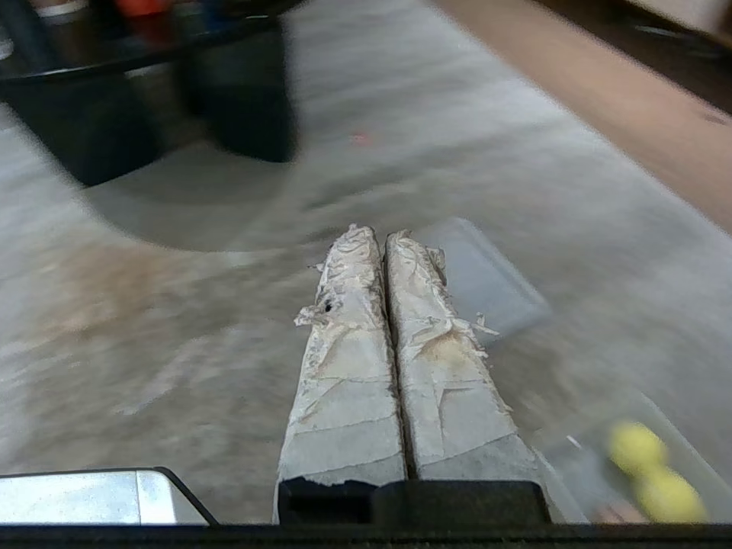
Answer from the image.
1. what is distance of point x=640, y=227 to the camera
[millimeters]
1001
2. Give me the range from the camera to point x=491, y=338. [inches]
33.4
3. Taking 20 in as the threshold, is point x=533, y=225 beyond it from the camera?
Yes
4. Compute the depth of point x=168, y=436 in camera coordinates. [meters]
0.764
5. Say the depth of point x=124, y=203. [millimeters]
1152
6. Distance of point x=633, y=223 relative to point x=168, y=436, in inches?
37.7
